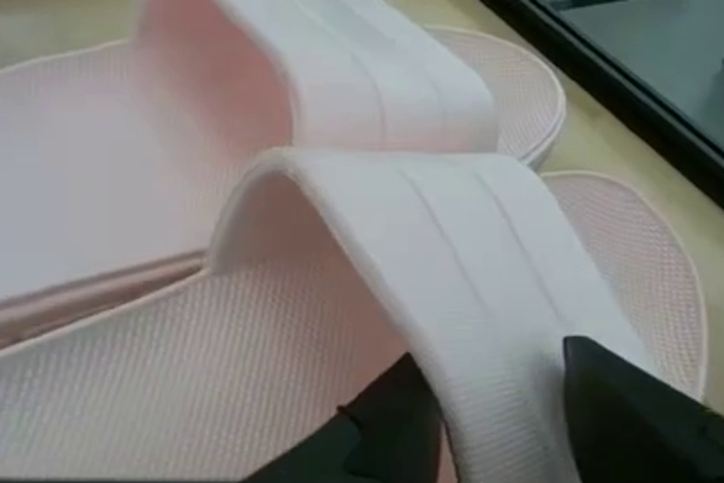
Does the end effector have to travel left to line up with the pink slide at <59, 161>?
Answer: yes
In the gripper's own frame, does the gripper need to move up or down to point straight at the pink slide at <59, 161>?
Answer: up
